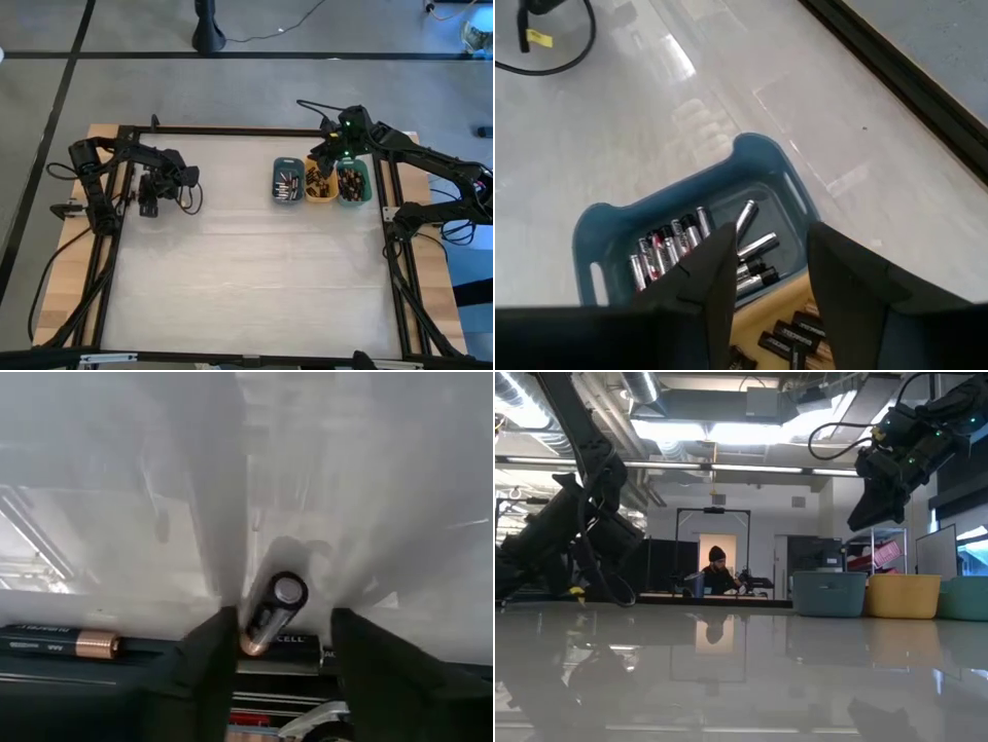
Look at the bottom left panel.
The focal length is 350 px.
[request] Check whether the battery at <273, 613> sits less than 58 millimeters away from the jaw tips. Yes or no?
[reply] yes
